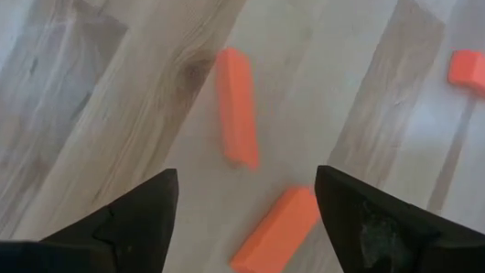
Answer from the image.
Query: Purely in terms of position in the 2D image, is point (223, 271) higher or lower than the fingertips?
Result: lower
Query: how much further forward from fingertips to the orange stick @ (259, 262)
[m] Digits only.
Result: 0.024
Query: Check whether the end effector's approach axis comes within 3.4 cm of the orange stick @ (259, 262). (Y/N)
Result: N
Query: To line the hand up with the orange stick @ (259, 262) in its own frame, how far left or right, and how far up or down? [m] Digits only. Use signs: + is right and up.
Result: [0.008, -0.062]
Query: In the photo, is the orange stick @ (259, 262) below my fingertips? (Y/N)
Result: Y
